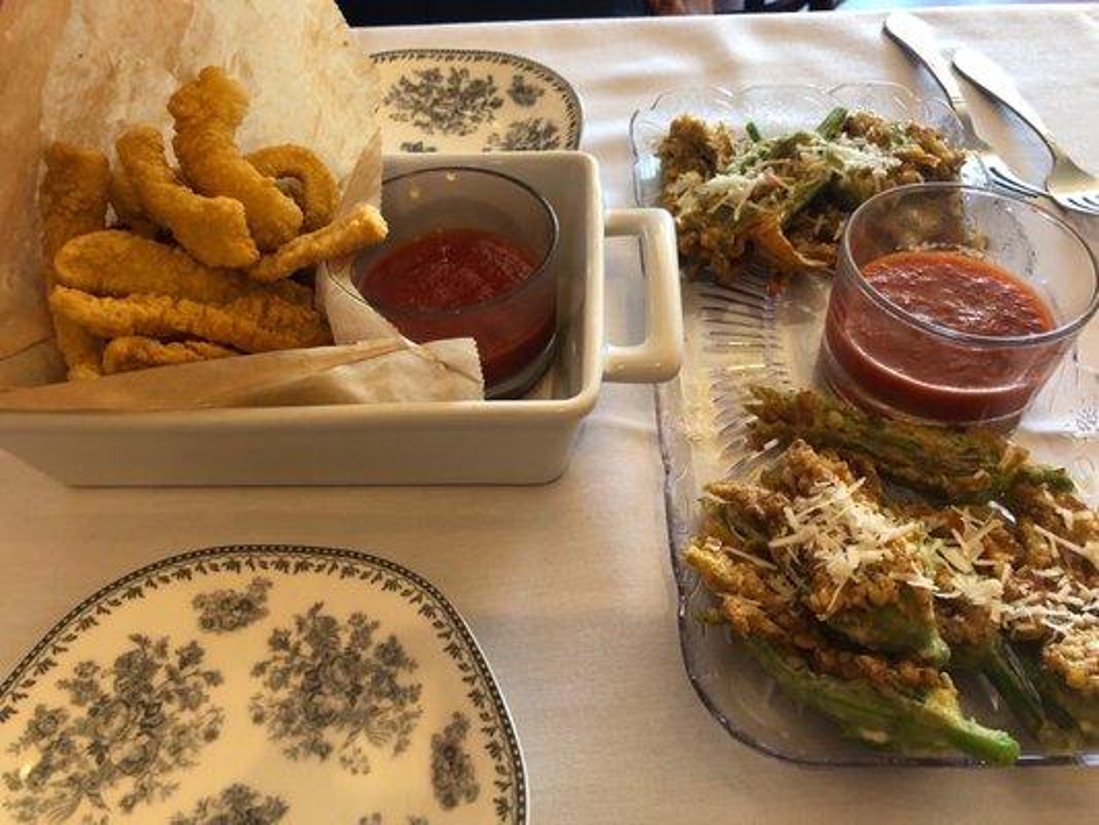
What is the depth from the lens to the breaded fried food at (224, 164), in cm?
32.8
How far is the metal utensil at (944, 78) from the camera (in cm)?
50.7
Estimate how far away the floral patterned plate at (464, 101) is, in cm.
49.0
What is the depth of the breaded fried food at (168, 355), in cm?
30.4
